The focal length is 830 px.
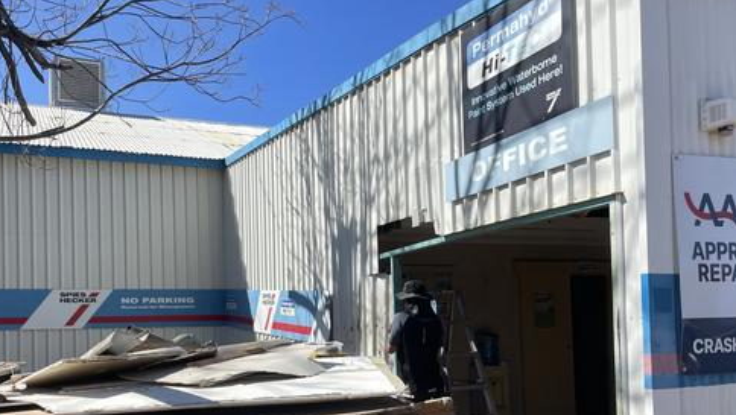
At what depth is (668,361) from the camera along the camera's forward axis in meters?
5.04

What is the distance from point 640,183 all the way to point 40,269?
9460 millimetres

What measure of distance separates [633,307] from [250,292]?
7775 millimetres

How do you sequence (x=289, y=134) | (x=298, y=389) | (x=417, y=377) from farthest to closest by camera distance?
(x=289, y=134)
(x=417, y=377)
(x=298, y=389)

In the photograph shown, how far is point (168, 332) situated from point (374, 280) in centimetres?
537

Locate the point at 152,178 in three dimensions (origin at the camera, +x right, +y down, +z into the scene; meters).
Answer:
(-3.34, -0.45, 12.78)

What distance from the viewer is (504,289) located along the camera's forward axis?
10.8 metres

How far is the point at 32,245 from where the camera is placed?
39.1 ft

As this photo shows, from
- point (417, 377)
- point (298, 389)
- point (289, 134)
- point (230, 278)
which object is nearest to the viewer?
point (298, 389)

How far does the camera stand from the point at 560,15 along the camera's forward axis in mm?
5879

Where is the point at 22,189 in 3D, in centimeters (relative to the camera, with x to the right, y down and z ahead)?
(-499, -26, 1185)

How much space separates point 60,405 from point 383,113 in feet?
19.5

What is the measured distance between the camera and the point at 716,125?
536 centimetres

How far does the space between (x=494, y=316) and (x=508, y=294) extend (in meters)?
0.36

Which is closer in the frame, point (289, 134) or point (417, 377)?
point (417, 377)

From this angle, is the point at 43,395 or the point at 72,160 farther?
the point at 72,160

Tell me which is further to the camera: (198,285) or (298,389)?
(198,285)

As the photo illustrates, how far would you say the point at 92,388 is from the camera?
3.02m

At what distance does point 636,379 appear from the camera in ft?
16.7

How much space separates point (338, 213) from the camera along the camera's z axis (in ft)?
30.5

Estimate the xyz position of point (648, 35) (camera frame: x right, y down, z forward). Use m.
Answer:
(1.75, -1.07, 5.21)

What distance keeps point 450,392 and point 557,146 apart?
3.78 m

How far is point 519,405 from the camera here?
10.6 meters
